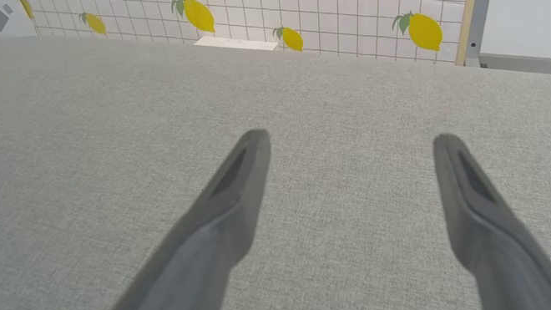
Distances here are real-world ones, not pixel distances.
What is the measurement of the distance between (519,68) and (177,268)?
1.193 m

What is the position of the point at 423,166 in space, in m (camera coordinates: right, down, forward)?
(0.117, 0.010, 0.314)

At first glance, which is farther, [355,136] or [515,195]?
[355,136]

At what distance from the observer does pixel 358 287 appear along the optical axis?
0.823 ft

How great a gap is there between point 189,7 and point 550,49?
94.8 cm

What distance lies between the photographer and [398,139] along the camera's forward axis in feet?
1.122

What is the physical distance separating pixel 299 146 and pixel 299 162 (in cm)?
2.0

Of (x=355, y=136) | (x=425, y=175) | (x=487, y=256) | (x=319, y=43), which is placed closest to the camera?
(x=487, y=256)

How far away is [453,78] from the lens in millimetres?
420

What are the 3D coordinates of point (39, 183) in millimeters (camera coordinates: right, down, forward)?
(-180, 21, 354)

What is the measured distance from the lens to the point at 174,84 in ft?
1.500

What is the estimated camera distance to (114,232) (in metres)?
0.307

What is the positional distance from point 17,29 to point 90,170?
119.3 centimetres

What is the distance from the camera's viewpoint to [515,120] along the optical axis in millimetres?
349

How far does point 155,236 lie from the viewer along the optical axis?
0.300 metres

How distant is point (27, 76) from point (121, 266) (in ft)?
1.086

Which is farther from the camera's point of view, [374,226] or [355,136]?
[355,136]

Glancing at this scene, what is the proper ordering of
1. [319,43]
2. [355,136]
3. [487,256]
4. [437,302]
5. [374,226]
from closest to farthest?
1. [487,256]
2. [437,302]
3. [374,226]
4. [355,136]
5. [319,43]

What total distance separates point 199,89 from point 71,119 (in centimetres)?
11.9

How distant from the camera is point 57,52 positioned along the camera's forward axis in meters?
0.571

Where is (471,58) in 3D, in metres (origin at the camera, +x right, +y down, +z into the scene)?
(0.489, -0.238, 0.953)

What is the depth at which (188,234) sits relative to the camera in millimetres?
82

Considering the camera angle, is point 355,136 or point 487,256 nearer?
point 487,256
